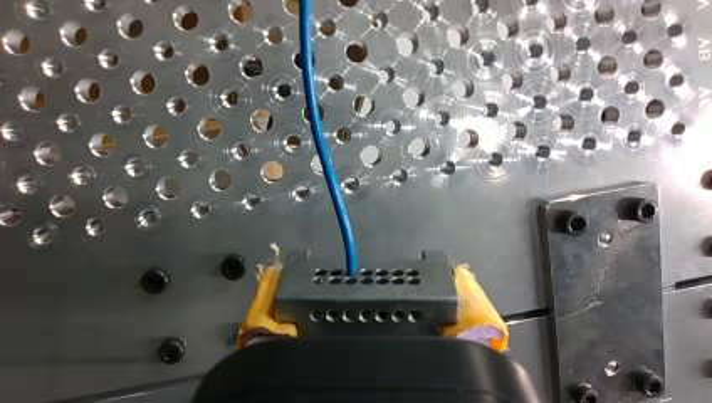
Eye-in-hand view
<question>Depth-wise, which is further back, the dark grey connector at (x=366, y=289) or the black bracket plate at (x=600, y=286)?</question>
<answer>black bracket plate</answer>
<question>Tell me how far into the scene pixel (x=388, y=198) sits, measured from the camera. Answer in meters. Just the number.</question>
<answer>0.206</answer>
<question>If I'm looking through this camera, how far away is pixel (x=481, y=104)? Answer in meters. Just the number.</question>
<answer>0.203</answer>
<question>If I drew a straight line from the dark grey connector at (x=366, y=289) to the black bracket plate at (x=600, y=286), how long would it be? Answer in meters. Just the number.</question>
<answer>0.148</answer>
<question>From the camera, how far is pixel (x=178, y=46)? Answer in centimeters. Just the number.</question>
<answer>18.7</answer>
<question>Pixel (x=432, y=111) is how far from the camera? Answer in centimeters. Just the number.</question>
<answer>20.1</answer>
